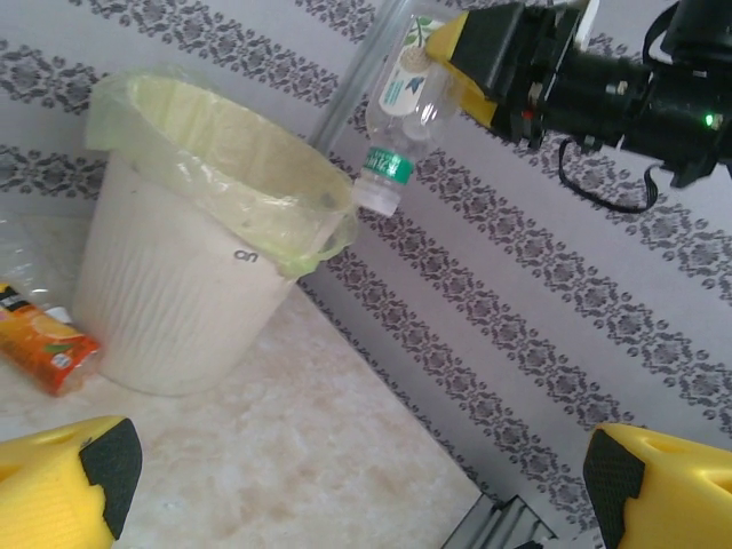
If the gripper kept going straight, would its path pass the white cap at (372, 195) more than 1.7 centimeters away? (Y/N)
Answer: Y
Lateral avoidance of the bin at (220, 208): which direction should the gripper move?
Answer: right
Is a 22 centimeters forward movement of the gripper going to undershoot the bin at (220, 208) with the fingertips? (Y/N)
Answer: Y
